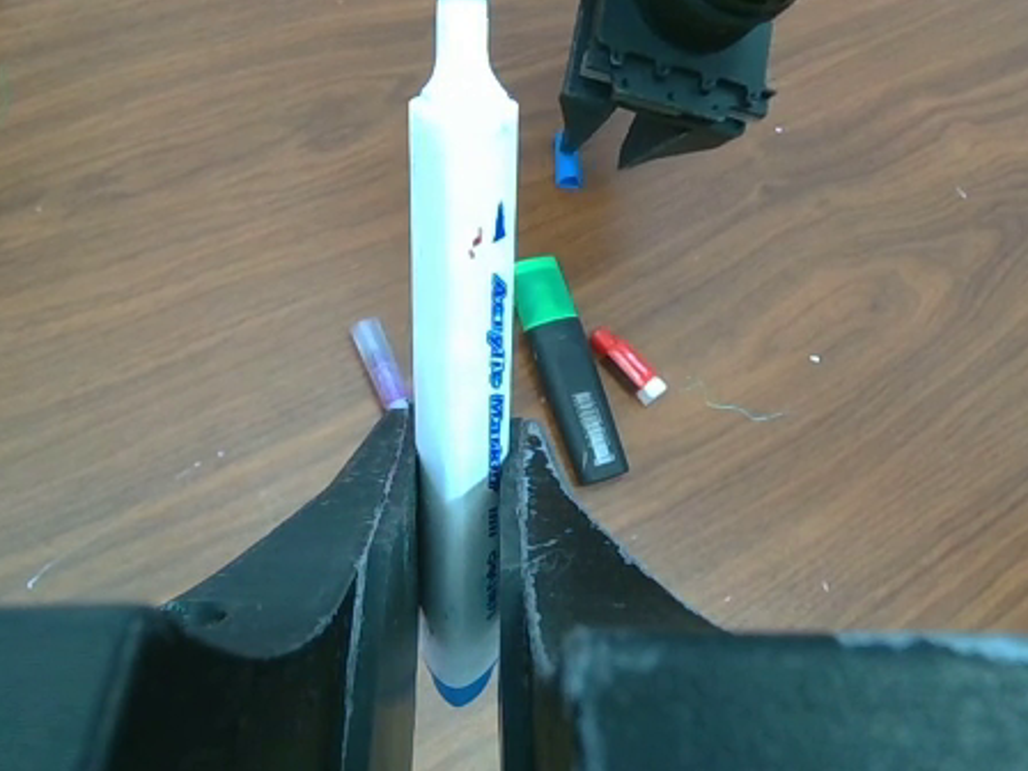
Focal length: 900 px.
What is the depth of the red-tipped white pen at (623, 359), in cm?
41.0
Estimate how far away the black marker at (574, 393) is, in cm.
40.3
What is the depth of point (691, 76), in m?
0.361
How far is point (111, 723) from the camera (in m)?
0.036
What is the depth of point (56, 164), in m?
0.394
